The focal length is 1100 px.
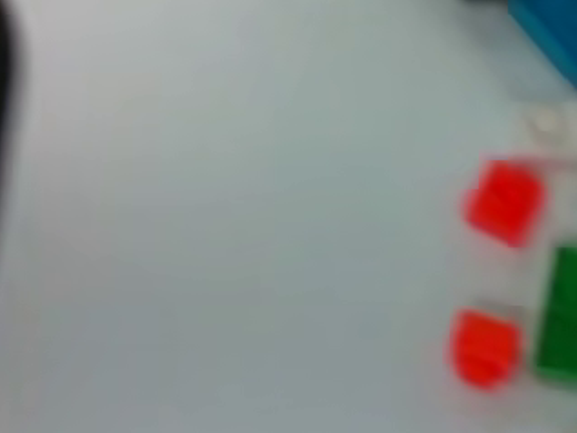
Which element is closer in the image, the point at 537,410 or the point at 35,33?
the point at 537,410

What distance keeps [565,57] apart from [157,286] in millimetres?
114

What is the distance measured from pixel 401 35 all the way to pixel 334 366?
0.088m

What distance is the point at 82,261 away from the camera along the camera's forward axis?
275 mm

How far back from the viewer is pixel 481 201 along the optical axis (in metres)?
0.261

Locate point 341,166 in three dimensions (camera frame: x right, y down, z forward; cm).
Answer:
(1.3, -1.2, 27.5)

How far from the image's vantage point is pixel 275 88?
0.934 feet

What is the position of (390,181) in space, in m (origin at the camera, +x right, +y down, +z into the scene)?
(0.025, -0.009, 0.272)

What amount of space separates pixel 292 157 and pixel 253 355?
0.051 meters

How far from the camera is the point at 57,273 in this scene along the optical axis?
10.81 inches

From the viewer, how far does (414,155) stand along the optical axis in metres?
0.274

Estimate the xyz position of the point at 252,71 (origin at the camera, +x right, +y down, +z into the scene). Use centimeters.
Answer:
(-0.9, -3.7, 28.7)

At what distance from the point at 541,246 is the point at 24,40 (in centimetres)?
14.2

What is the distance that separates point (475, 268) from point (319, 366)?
0.146ft

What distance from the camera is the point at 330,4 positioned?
29.1cm

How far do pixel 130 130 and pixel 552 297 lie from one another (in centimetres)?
11.4

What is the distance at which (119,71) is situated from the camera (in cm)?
29.1

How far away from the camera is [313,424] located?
0.834 feet

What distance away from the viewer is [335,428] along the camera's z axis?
253mm
